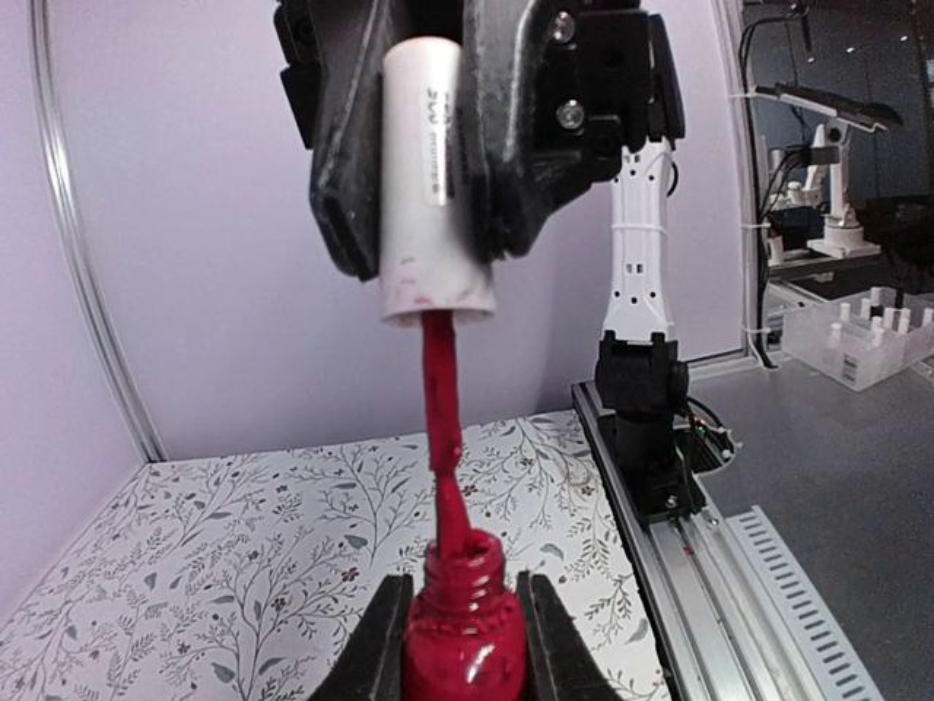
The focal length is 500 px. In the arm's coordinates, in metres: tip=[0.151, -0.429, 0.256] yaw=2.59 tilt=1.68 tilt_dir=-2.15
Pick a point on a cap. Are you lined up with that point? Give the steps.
Cap: at (434, 192)
Spot straight below the gripper: (463, 595)
Gap right in the image ≈ 0.011 m (as if seen from straight overhead; perspective puts the point's pixel left of the landing spot)
Gap up in the image ≈ -0.006 m (as if seen from straight overhead; perspective puts the point's pixel above the landing spot)
Image right, in the arm's axes = (cos(yaw), sin(yaw)) = (cos(2.59), sin(2.59)) = (-0.852, 0.524)
Image up, in the arm's axes = (-sin(yaw), cos(yaw)) = (-0.524, -0.852)
Move = gap right × image right + gap up × image up = 0.011 × (-0.852, 0.524) + (-0.006) × (-0.524, -0.852) = (-0.006, 0.011) m
New position = tip + move = (0.151, -0.429) + (-0.006, 0.011) = (0.145, -0.418) m
Distance to move = √((-0.006)² + 0.011²) = 0.013 m
Lined up (within 0.02 m)? 0.013 < 0.02, so yes
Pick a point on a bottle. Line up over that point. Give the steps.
Bottle: at (464, 649)
Spot straight below the gripper: (463, 595)
Gap right in the image ≈ 0.004 m
Gap up in the image ≈ -0.027 m
Image right, in the arm's axes = (cos(yaw), sin(yaw)) = (cos(2.59), sin(2.59)) = (-0.852, 0.524)
Image up, in the arm's axes = (-sin(yaw), cos(yaw)) = (-0.524, -0.852)
Move = gap right × image right + gap up × image up = 0.004 × (-0.852, 0.524) + (-0.027) × (-0.524, -0.852) = (0.011, 0.025) m
New position = tip + move = (0.151, -0.429) + (0.011, 0.025) = (0.162, -0.404) m
Distance to move = √(0.011² + 0.025²) = 0.027 m
Lined up before the move (within 0.02 m)? 0.027 ≥ 0.02, so no
